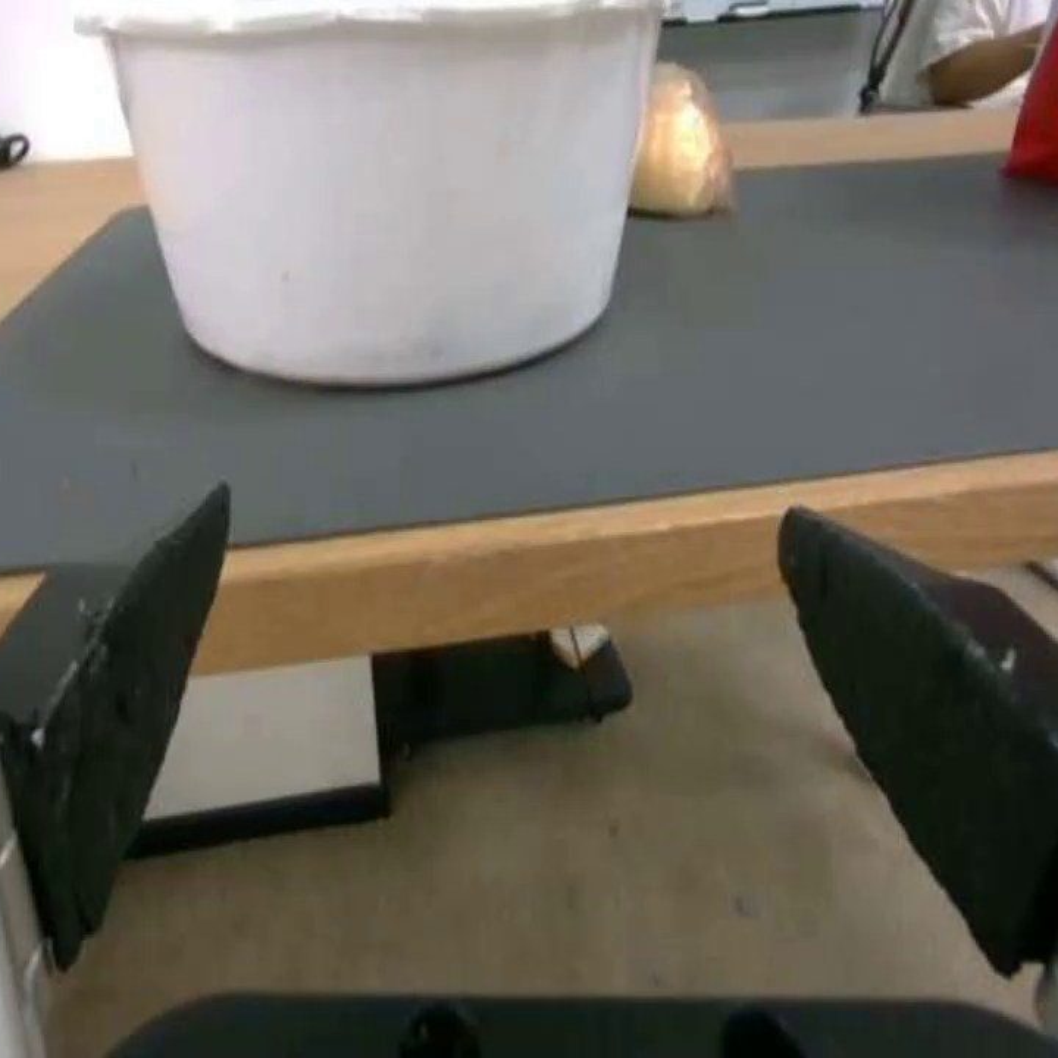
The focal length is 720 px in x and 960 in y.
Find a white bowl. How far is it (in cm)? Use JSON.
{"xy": [381, 177], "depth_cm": 22.2}
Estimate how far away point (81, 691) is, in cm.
8.5
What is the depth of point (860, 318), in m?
0.311
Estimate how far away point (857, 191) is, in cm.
50.1
